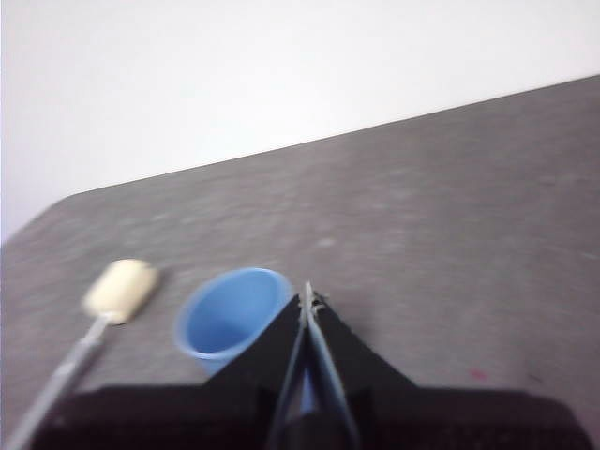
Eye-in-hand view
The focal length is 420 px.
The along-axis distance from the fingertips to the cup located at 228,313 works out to 17.4 cm.
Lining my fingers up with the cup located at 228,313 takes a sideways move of 6.3 cm left.
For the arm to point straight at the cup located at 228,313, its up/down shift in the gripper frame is 11.7 cm down.
